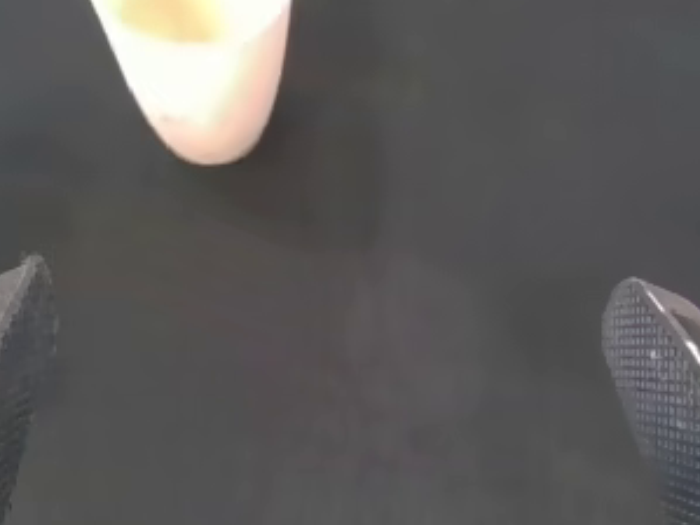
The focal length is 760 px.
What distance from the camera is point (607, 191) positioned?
388mm

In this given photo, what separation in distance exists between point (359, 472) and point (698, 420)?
9.17 inches

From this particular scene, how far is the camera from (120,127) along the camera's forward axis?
38.2 cm

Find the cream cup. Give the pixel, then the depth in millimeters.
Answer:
[195,50], 282 millimeters

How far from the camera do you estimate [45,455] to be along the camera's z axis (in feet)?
1.03

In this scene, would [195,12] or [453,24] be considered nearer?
[195,12]

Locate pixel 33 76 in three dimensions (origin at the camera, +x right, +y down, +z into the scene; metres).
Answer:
(-0.164, -0.097, 0.390)

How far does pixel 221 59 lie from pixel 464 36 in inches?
6.87

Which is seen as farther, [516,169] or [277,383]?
[516,169]

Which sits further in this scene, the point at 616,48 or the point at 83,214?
the point at 616,48

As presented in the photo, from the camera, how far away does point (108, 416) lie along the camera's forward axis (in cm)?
32.3

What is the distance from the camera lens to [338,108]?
39.5 cm

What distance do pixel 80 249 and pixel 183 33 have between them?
0.364ft

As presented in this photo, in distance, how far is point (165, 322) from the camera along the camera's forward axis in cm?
34.2

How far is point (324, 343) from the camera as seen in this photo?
1.131 feet

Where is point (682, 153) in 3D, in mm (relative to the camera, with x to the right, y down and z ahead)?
(164, -53, 400)

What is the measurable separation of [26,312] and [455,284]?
26.8cm

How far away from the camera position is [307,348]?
1.127 feet
